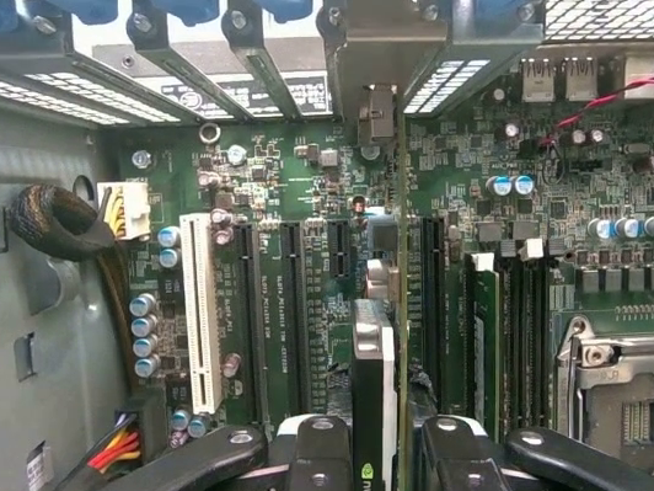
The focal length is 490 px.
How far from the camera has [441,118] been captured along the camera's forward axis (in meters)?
0.21

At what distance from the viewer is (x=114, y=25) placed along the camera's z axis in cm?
10.3

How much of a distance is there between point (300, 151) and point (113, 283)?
3.87 inches

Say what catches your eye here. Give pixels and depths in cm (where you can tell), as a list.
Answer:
- gpu (376, 356)
- empty CPU socket (636, 398): 21.6 cm

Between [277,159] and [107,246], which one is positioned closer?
[107,246]

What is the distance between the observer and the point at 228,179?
0.21 meters

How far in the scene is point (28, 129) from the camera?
6.57 inches

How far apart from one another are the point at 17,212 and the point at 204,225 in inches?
2.71

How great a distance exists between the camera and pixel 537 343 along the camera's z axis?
0.21 m

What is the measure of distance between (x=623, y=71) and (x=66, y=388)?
0.24 m

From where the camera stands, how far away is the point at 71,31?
10.4cm

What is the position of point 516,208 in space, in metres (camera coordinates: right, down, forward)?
(0.085, -0.016, 0.211)

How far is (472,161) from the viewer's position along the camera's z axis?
21.0cm

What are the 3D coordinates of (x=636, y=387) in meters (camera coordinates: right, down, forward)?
(0.142, 0.065, 0.215)

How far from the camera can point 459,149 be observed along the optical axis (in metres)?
0.21

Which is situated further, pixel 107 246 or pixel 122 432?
pixel 122 432

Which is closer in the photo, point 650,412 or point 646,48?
point 646,48

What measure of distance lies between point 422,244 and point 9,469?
16.7 cm
